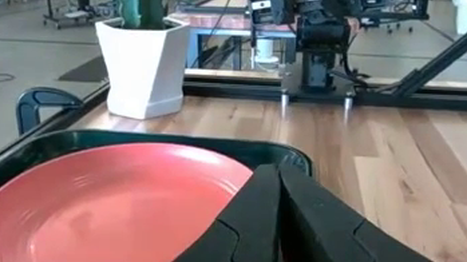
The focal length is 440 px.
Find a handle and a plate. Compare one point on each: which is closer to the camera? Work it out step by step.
Handle: pixel (40, 98), depth ≈ 65.9 cm
Plate: pixel (106, 211), depth ≈ 42.0 cm
Compare the depths: 42.0 < 65.9
Closer: plate
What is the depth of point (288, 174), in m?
0.101
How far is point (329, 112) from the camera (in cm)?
70.4
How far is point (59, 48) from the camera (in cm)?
507.1
